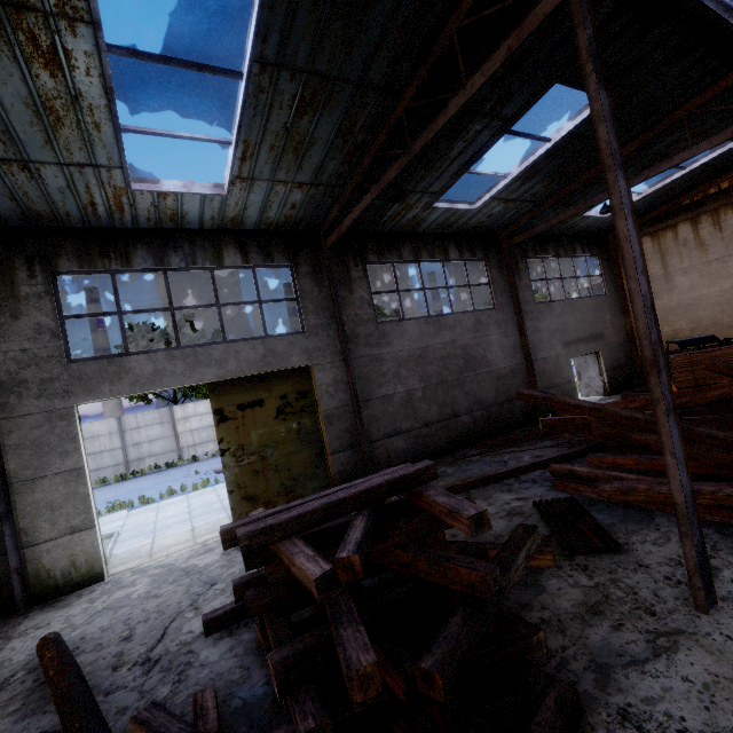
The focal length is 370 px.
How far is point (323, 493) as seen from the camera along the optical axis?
4938 mm

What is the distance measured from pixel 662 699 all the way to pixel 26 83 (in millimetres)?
10375

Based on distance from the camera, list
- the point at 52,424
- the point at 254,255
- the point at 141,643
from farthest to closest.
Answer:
1. the point at 254,255
2. the point at 52,424
3. the point at 141,643

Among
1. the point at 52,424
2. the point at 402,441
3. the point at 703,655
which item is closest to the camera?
the point at 703,655

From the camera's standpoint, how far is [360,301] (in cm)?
1167

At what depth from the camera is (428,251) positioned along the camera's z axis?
13.2 m

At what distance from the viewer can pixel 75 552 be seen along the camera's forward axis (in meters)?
7.79

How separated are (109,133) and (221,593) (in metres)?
8.23

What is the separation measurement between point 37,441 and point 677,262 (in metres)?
23.8

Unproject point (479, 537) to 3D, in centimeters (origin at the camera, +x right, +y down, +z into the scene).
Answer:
(205, 311, 666)

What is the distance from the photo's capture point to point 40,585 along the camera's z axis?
7.48 m

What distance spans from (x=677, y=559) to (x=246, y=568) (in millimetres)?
5820

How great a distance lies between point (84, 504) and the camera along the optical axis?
7941 millimetres

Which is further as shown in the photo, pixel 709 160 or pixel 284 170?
pixel 709 160

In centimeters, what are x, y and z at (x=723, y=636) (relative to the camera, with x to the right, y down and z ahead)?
(364, 275, 374)

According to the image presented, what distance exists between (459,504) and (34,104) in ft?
27.1

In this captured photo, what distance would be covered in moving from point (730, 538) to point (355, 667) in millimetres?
5867

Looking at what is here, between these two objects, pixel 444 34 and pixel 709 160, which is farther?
pixel 709 160

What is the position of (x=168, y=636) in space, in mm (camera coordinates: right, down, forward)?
(-2996, 4091, 5559)

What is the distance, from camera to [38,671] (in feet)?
17.5

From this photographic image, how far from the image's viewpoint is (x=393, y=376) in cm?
1195

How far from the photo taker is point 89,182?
724cm

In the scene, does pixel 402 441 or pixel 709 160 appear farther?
pixel 709 160
